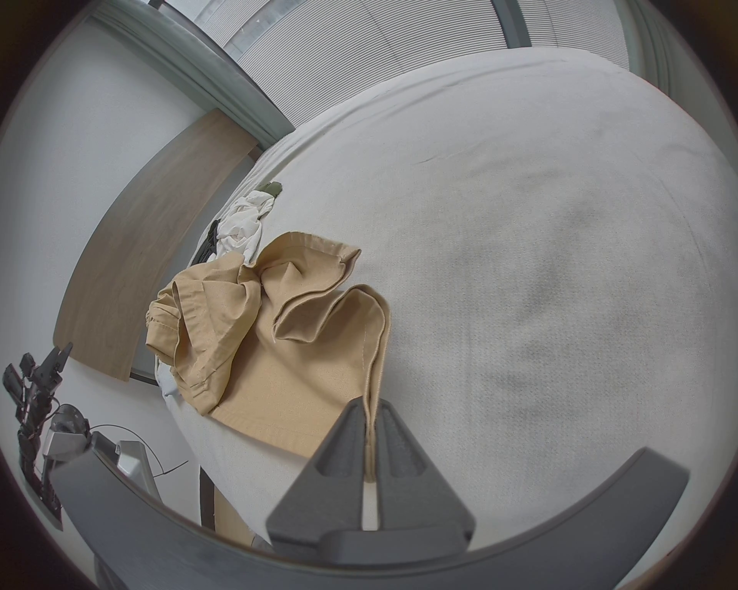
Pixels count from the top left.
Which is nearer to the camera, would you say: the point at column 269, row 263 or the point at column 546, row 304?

Pretty sure it's the point at column 546, row 304.

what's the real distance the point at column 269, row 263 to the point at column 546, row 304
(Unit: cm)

The distance is about 24.9 cm.

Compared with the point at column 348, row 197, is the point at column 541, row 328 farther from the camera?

Nope.

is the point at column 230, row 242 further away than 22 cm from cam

Yep.

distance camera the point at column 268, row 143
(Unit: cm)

The depth is 102.3 cm.

